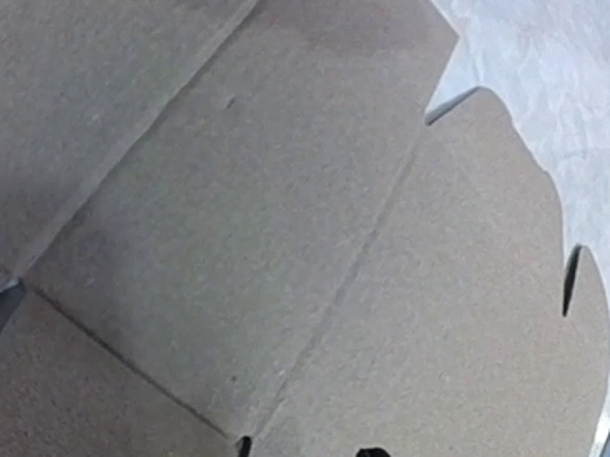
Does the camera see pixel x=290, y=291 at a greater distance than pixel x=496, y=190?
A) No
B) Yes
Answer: A
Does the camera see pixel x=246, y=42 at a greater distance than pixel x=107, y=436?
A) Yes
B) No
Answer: A
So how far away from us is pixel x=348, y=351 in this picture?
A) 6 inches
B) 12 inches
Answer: A
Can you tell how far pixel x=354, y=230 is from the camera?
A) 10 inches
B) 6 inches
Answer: B
